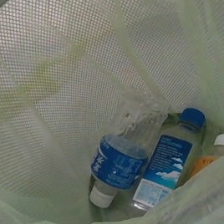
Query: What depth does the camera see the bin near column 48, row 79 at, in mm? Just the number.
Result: 362
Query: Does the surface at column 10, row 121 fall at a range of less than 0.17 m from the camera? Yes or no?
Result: no
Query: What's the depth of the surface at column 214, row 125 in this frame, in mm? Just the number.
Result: 447
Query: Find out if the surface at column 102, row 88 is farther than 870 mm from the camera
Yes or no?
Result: no
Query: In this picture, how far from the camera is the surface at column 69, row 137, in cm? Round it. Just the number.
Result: 41
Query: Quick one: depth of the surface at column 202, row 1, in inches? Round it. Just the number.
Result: 11
